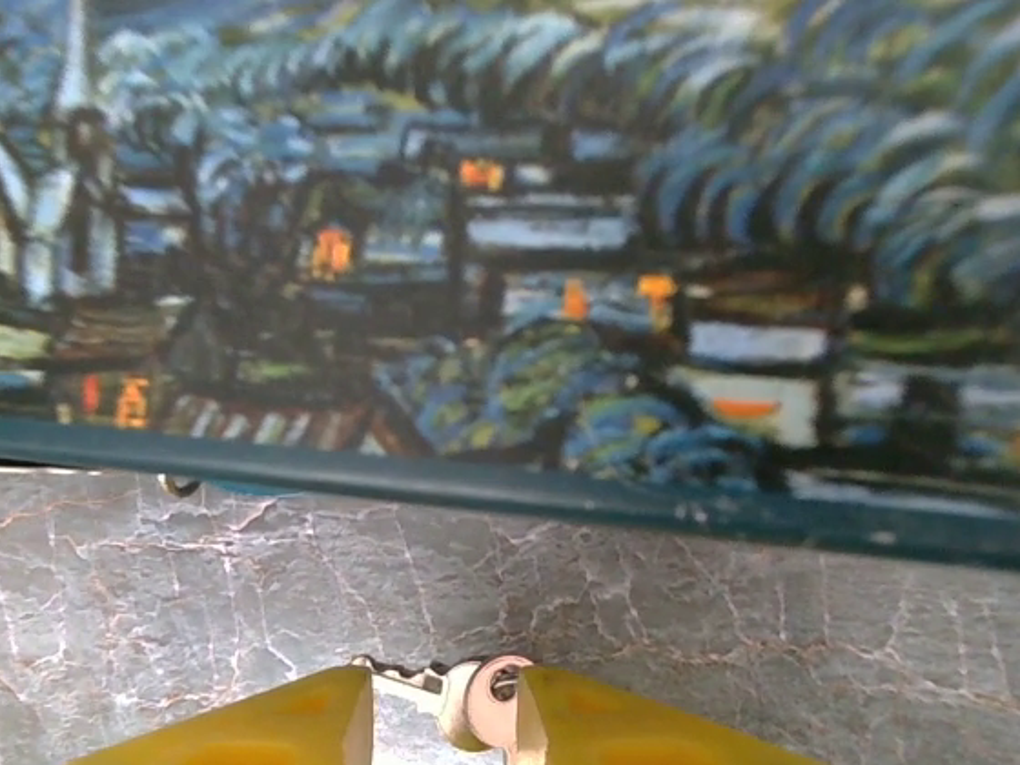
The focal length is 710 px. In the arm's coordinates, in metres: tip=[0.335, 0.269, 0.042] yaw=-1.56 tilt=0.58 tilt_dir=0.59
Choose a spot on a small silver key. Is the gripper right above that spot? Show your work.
Small silver key: at (485, 696)
Spot straight below the gripper: (497, 649)
Offset right in the picture ≈ -0.002 m
Offset up in the picture ≈ -0.008 m
Picture right, in the arm's axes = (cos(yaw), sin(yaw)) = (cos(-1.56), sin(-1.56)) = (0.011, -1.000)
Picture up, in the arm's axes = (-sin(yaw), cos(yaw)) = (1.000, 0.011)
Move = offset right * picture right + offset up * picture up = -0.002 * (0.011, -1.000) + (-0.008) * (1.000, 0.011) = (-0.008, 0.002) m
Goal = tip + move = (0.335, 0.269) + (-0.008, 0.002) = (0.327, 0.271) m
Distance to move = sqrt((-0.008)^2 + 0.002^2) = 0.008 m
Lined up (within 0.02 m)? 0.008 < 0.02, so yes
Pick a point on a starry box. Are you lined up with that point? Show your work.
Starry box: at (456, 237)
Spot straight below the gripper: (497, 649)
Offset right in the picture ≈ 0.018 m, ignoring height (the point only appears left of the landing spot because of the viewpoint)
Offset up in the picture ≈ 0.045 m
Picture right, in the arm's axes = (cos(yaw), sin(yaw)) = (cos(-1.56), sin(-1.56)) = (0.011, -1.000)
Picture up, in the arm's axes = (-sin(yaw), cos(yaw)) = (1.000, 0.011)
Move = offset right * picture right + offset up * picture up = 0.018 * (0.011, -1.000) + 0.045 * (1.000, 0.011) = (0.045, -0.018) m
Goal = tip + move = (0.335, 0.269) + (0.045, -0.018) = (0.380, 0.251) m
Distance to move = sqrt(0.045^2 + (-0.018)^2) = 0.048 m
Lined up (within 0.02 m)? 0.048 >= 0.02, so no
